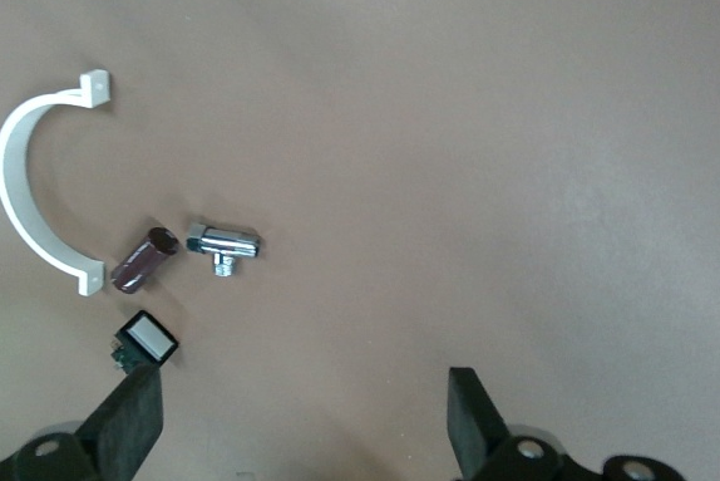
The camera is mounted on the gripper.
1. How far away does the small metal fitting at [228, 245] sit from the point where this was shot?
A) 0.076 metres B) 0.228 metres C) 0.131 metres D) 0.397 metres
D
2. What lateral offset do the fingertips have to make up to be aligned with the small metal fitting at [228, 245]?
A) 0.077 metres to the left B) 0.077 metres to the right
A
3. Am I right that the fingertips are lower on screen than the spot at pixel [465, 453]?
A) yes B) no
B
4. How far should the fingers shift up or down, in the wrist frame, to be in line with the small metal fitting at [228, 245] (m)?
0.013 metres up
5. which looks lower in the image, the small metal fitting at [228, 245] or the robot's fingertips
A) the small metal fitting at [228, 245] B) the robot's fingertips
B
